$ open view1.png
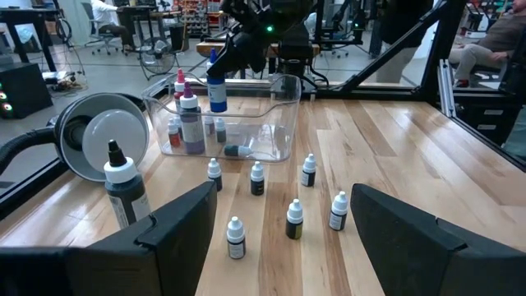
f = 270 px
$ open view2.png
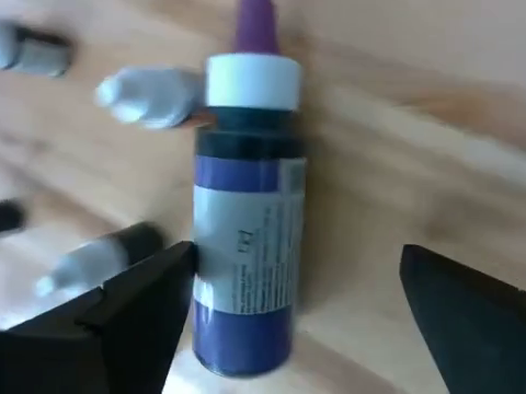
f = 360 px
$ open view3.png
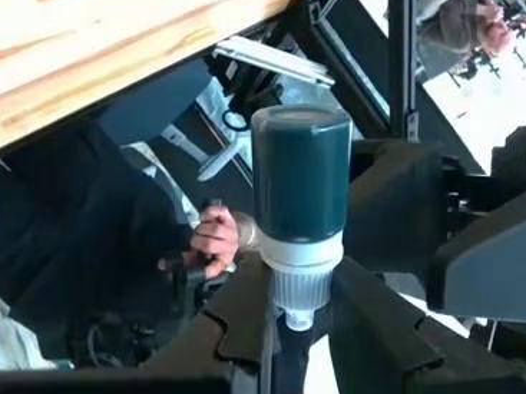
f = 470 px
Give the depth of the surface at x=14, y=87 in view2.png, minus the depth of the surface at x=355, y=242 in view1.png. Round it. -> -0.11 m.
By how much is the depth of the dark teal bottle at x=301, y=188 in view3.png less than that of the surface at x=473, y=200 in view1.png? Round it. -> 0.27 m.
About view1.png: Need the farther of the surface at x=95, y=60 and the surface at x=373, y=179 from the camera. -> The surface at x=95, y=60.
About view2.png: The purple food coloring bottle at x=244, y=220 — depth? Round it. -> 0.10 m.
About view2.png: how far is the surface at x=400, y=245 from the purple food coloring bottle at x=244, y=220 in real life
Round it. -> 0.05 m.
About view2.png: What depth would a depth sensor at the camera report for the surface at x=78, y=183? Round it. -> 0.17 m.
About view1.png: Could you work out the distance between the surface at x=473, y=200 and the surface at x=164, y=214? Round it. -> 0.43 m.
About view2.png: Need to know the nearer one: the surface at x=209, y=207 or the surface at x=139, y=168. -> The surface at x=209, y=207.
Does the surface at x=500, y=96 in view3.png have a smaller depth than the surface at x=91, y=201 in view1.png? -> No.
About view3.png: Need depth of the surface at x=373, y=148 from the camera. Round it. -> 0.19 m.
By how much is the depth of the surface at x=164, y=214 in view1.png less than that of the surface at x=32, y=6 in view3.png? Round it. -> 0.22 m.
